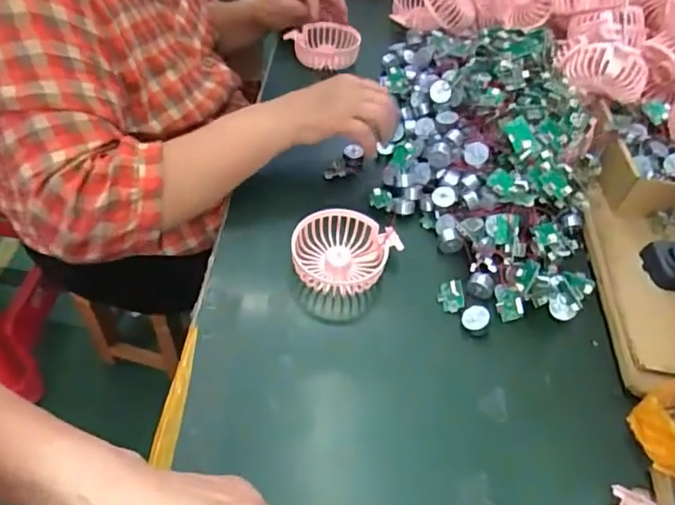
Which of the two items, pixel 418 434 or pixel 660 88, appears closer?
pixel 418 434

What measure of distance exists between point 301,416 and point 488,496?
15.4cm

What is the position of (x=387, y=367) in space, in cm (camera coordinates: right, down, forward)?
(4.3, 9.9, 47.4)

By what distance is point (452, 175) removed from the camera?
563mm

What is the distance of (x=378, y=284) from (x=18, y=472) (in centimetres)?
32.0

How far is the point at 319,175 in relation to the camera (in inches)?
24.17

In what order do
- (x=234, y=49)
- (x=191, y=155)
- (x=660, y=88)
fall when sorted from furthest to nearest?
(x=234, y=49), (x=660, y=88), (x=191, y=155)

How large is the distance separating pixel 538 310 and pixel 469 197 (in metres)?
0.128

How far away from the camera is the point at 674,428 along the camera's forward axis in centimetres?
38.7

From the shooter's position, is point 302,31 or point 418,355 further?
point 302,31

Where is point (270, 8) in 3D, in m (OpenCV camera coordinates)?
(-0.092, -0.339, 0.764)

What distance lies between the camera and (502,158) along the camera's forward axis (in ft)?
1.803

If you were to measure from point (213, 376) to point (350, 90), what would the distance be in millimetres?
306

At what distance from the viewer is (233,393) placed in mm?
452

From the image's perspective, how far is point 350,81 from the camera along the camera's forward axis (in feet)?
1.870

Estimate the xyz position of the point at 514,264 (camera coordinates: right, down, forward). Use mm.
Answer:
(165, 11, 515)

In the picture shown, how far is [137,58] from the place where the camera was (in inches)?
24.22

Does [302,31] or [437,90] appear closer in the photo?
[437,90]

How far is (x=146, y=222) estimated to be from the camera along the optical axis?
0.522m

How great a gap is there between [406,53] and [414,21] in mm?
95

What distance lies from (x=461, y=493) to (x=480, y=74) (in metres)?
0.408

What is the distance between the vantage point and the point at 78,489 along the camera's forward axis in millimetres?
304

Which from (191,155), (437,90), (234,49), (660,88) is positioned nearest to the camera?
(191,155)
